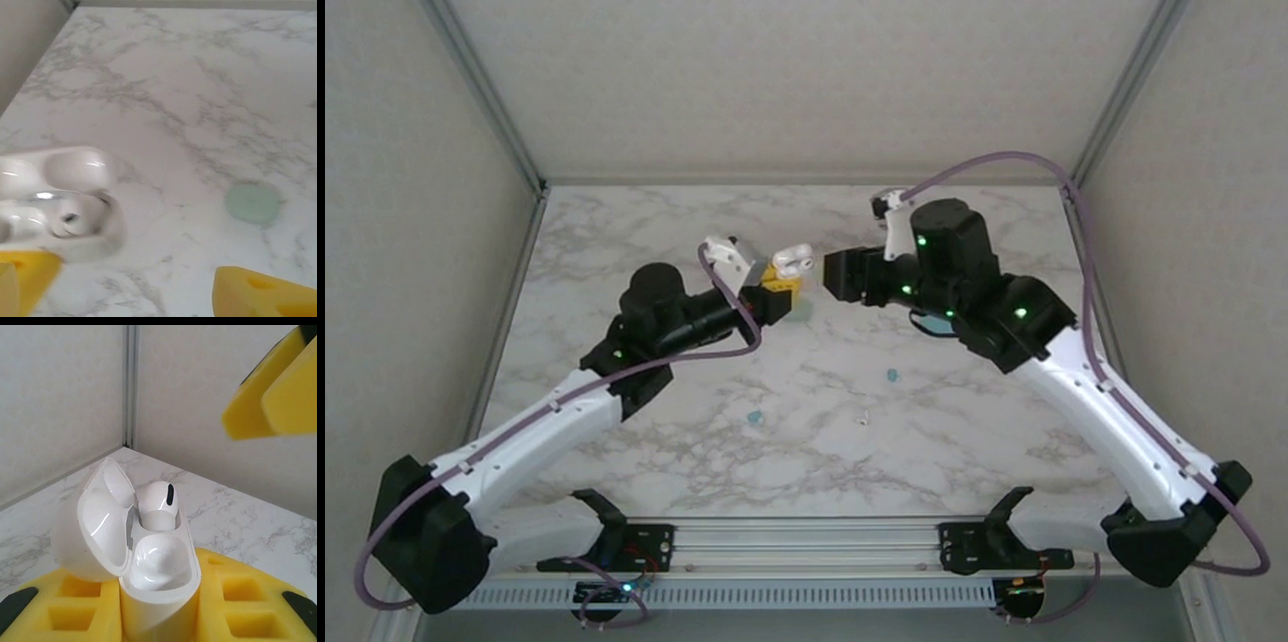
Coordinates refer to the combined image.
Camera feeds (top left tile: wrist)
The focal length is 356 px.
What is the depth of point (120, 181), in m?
0.535
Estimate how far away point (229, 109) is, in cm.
51.6
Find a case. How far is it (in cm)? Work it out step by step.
Position in the image: (51, 206)
Edges: (41, 150), (52, 251)
Apparent span = √((52 - 41)² + (251 - 150)²) = 102 px
Actual span ≈ 4.0 cm
Distance = focal length · actual span / apparent span = 356 · 4.0 / 102 = 14.0 cm
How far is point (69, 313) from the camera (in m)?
0.464
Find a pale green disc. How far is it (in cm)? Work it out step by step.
Position in the image: (251, 203)
Edges: (225, 193), (280, 208)
Apparent span = √((280 - 225)² + (208 - 193)²) = 57 px
Actual span ≈ 6.6 cm
Distance = focal length · actual span / apparent span = 356 · 6.6 / 57 = 41.2 cm
